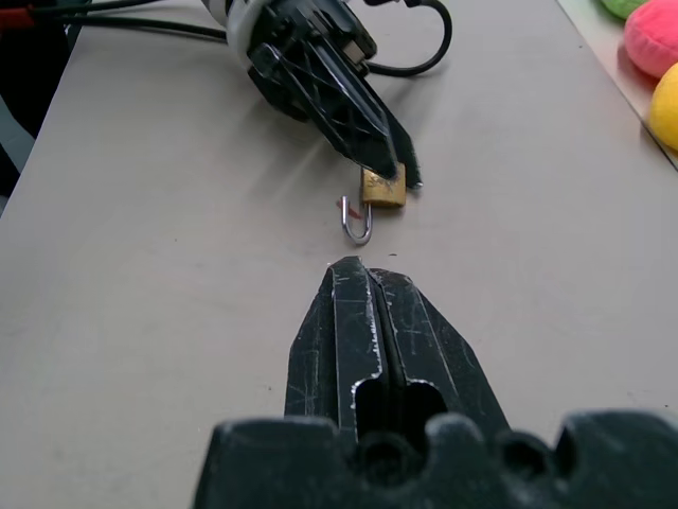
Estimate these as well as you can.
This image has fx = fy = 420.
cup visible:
NO
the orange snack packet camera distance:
not visible
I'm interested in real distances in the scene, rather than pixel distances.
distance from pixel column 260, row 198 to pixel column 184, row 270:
5.7 centimeters
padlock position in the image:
column 382, row 189
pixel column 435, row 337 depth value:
6.8 centimeters
